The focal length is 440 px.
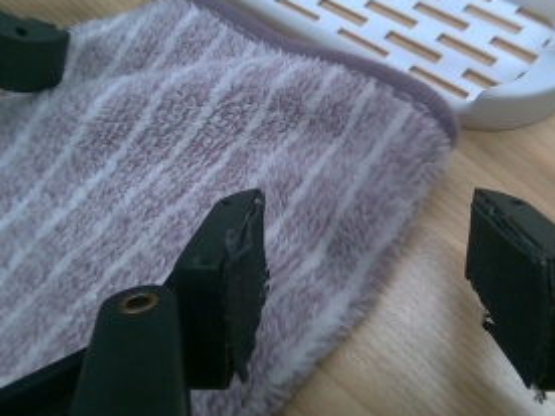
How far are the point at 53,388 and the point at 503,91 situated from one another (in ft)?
0.411

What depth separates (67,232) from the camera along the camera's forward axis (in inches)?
5.32

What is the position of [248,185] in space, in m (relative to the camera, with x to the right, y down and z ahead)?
(-0.008, -0.006, 0.127)

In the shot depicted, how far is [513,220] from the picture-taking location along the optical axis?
0.251ft

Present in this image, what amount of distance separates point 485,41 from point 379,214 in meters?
0.081

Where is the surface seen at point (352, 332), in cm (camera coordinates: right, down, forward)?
(2.1, 3.3, 11.7)

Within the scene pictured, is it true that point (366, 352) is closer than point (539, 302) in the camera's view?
No

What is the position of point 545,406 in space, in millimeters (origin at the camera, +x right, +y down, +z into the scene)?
(65, 48, 99)

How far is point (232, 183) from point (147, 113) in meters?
0.039

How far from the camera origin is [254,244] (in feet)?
0.283

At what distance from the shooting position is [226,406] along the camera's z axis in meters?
0.107

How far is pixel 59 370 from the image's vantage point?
0.066 meters

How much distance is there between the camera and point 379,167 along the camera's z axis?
4.52 inches

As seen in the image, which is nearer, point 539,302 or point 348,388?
point 539,302

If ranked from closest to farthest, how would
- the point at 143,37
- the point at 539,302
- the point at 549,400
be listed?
the point at 539,302
the point at 549,400
the point at 143,37

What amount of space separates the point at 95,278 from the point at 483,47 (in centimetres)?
14.3

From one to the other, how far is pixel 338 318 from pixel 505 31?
11.6 cm

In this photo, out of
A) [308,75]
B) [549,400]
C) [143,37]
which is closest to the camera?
[549,400]

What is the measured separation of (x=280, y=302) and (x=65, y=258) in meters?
0.064

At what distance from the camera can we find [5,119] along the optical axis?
0.156 metres

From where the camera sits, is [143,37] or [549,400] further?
[143,37]

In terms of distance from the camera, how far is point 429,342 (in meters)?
0.111

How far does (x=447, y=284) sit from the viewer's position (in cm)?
11.5
